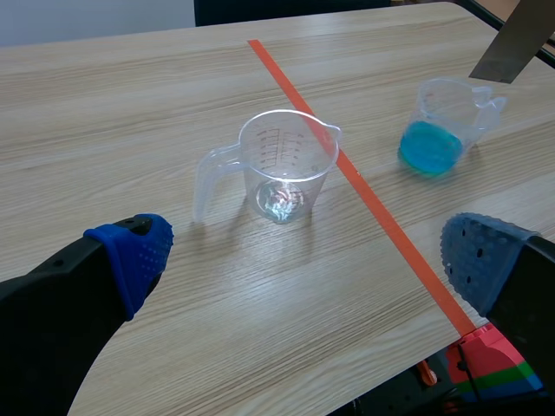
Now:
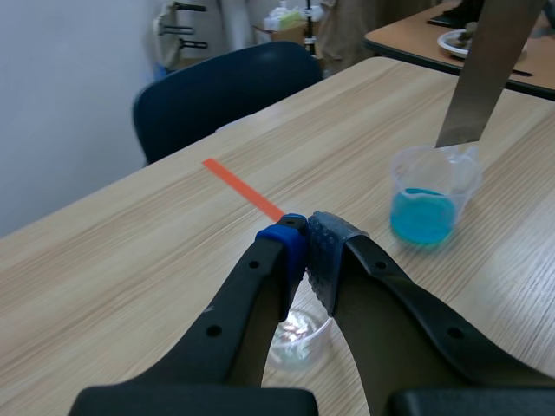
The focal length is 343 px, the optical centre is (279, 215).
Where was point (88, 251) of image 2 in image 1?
[122, 79]
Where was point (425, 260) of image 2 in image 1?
[417, 184]
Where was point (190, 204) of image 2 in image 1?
[226, 71]
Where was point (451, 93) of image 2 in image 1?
hidden
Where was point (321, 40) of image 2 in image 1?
out of view
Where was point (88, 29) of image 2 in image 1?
out of view
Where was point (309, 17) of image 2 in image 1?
out of view
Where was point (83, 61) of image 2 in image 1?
out of view
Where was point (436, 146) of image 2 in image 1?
[469, 73]
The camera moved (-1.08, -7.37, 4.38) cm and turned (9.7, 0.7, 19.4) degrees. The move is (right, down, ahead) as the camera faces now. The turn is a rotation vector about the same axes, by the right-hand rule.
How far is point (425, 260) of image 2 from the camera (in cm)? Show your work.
Match in image 1: (417, 184)
Lens distortion: small
Without the rotation = (417, 184) rotated by (-9.7, -0.7, -19.4) degrees = (402, 198)
Disparity in y = 198 - 260 = -62 px
Pixels from centre = 198 - 215 = -17 px
Depth = (focal length * move down - pixels from centre * move ahead) / disparity = (343 * (-7.37) - (-17) * 4.38) / (-62) = (-2527.91 - (-74.46)) / (-62) = -2453.45 / (-62) = 39.6 cm
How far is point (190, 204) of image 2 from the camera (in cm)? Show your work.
Match in image 1: (226, 71)
Lens distortion: small
Without the rotation = (226, 71) rotated by (-9.7, -0.7, -19.4) degrees = (191, 159)
Disparity in y = 159 - 204 = -45 px
Pixels from centre = 159 - 215 = -56 px
Depth = (focal length * move down - pixels from centre * move ahead) / disparity = (343 * (-7.37) - (-56) * 4.38) / (-45) = (-2527.91 - (-245.28)) / (-45) = -2282.63 / (-45) = 50.7 cm
